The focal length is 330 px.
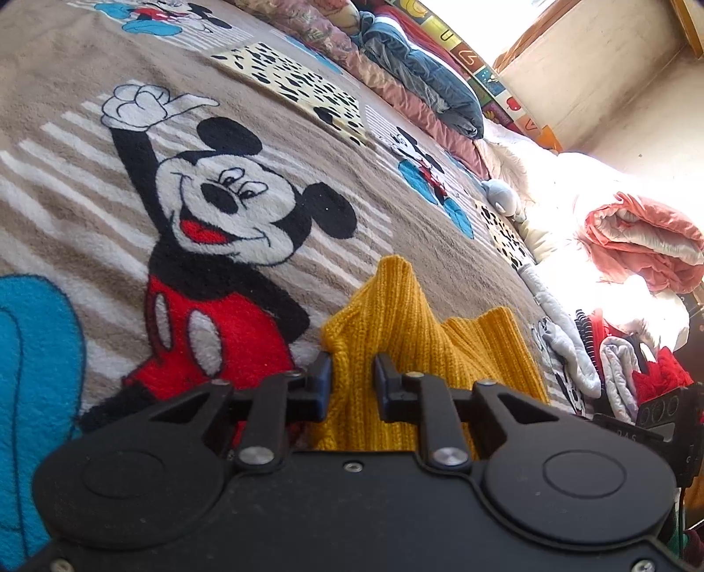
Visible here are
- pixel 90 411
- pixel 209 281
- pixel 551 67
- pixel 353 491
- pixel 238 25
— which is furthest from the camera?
pixel 551 67

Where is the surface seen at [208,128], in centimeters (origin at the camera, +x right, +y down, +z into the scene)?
(-12.1, -13.0, 23.2)

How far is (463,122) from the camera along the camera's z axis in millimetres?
1016

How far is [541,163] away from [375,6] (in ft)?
3.117

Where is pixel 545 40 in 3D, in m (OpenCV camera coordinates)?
(0.960, -1.217, 1.080)

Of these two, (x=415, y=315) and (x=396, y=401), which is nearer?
(x=396, y=401)

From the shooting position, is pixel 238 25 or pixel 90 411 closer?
pixel 90 411

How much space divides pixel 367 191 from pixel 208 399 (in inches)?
11.58

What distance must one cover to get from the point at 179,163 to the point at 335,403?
17.8cm

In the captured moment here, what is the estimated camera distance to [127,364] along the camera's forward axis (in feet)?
0.337

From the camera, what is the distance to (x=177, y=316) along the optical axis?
12.8 centimetres

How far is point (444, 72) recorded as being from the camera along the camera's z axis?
0.936 m

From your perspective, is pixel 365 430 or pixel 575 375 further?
pixel 575 375

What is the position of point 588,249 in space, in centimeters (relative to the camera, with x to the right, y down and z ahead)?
(70.8, -10.3, 79.9)

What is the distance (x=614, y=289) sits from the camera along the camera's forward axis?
678mm

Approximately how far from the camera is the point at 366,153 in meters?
0.442

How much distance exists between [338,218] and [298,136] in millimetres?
128

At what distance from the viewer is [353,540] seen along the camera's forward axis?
0.131 ft

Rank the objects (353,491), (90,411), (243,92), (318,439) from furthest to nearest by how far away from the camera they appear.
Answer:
(243,92), (318,439), (90,411), (353,491)

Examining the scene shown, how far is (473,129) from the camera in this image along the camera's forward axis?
3.312 feet

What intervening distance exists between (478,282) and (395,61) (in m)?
0.832

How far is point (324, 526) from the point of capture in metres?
0.043

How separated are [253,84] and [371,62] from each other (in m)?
0.694
